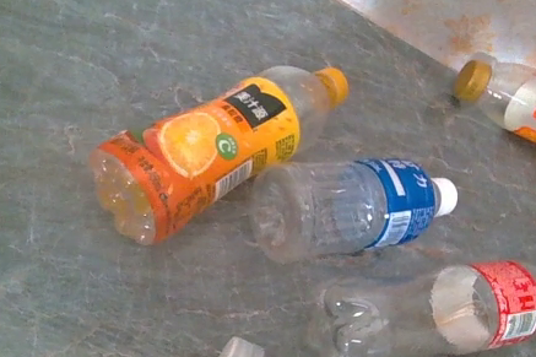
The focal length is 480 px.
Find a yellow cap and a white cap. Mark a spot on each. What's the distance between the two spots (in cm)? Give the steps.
Yellow cap: pixel (334, 85), depth ≈ 36.9 cm
White cap: pixel (447, 196), depth ≈ 36.7 cm
Offset in the image plane ≈ 12.1 cm
Depth offset = 36.9 - 36.7 = 0.2 cm
Straight-line distance = √(offset in the image plane² + depth offset²) = √(12.1² + 0.2²) = 12.1 cm
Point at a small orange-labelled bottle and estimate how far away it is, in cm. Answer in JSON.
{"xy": [535, 104], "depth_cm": 48.1}
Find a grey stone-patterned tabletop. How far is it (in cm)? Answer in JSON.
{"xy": [14, 245], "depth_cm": 26.9}
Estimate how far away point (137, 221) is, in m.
0.270
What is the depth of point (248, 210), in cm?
33.6
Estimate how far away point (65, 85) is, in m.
0.328
